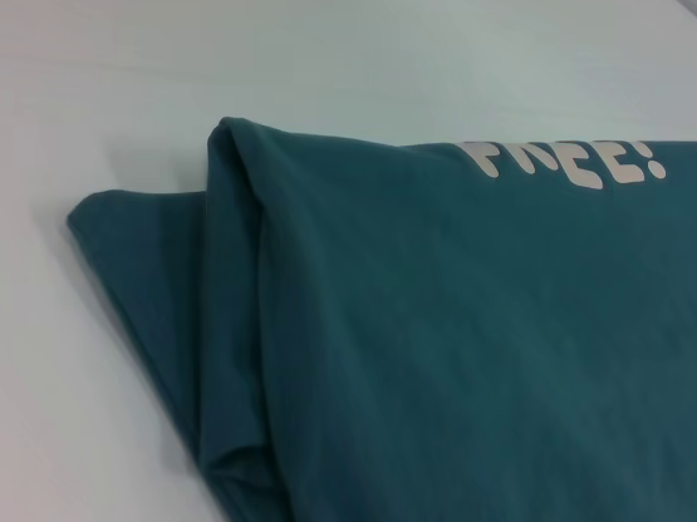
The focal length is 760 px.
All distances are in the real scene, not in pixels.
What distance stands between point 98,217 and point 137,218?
1.5 centimetres

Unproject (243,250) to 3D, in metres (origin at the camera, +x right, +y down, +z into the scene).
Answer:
(-0.039, -0.004, 0.283)

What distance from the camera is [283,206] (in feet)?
0.95

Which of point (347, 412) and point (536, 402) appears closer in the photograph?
point (347, 412)

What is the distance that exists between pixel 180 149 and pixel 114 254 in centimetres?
7.8

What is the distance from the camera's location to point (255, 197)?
0.30 metres

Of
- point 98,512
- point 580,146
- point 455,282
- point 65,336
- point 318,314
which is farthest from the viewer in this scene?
point 580,146

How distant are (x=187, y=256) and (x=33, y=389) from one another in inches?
3.07

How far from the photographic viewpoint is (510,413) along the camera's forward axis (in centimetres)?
30.0

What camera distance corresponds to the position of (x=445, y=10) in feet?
1.94

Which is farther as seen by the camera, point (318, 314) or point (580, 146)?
point (580, 146)

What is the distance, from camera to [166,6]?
0.41 metres

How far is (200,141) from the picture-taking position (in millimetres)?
342

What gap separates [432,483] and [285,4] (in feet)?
1.07

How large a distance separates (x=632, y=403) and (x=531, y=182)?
5.78 inches

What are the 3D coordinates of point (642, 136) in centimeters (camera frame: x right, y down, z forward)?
(21.9, -9.3, 58.4)

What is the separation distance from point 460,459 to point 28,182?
186mm

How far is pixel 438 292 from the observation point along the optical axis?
1.094ft

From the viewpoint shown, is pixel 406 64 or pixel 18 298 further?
pixel 406 64

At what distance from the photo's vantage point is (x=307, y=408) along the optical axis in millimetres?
251

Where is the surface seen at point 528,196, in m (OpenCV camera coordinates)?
(0.100, -0.036, 0.431)

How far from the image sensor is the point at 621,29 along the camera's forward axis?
767 mm

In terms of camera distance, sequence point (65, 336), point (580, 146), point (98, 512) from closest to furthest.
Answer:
point (98, 512) < point (65, 336) < point (580, 146)
